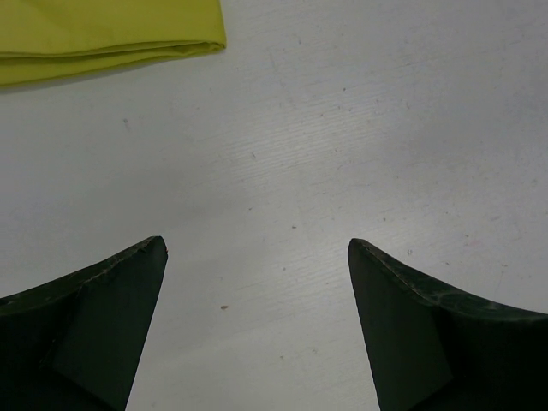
the surface at (136,128) camera range (inches) = 12.4
the surface at (341,231) z-depth (inches) = 13.4
measured depth of the surface at (331,156) (inches) = 13.2
distance from camera to the surface at (449,259) (inches) = 13.9
closer to viewer the surface at (27,303) vs the surface at (459,182) = surface at (27,303)
